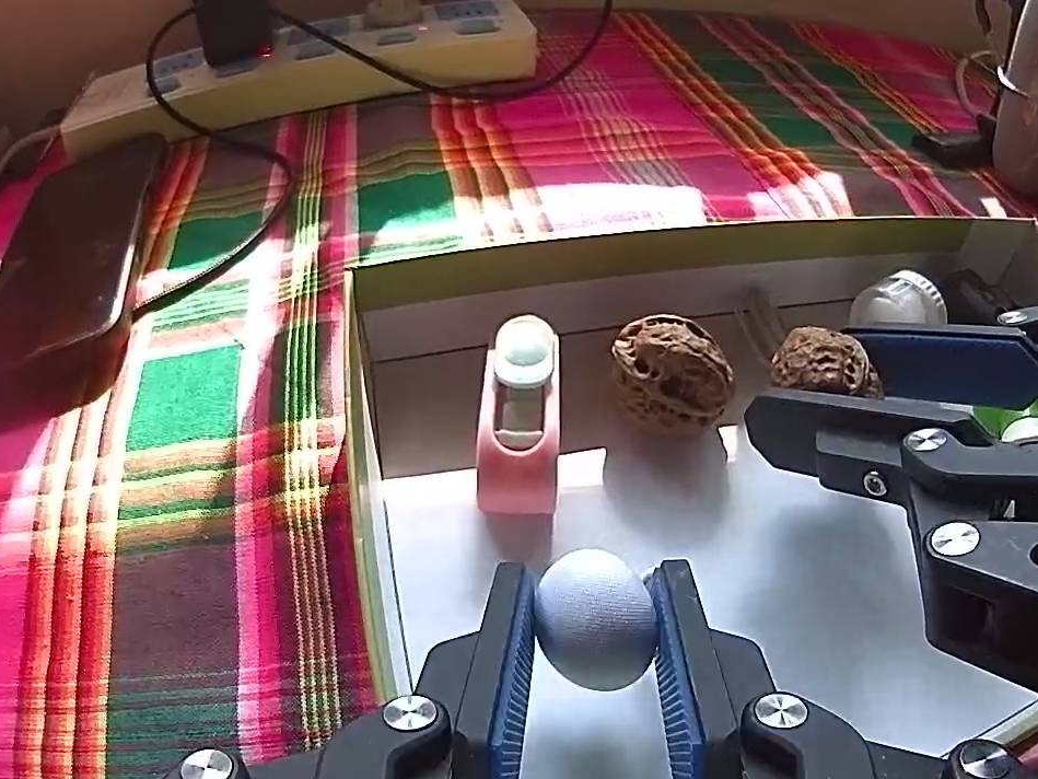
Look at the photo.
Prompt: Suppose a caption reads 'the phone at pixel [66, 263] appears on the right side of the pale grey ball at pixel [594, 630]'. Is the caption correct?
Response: no

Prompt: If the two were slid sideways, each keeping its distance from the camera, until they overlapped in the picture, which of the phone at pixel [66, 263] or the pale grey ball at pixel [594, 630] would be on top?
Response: the pale grey ball

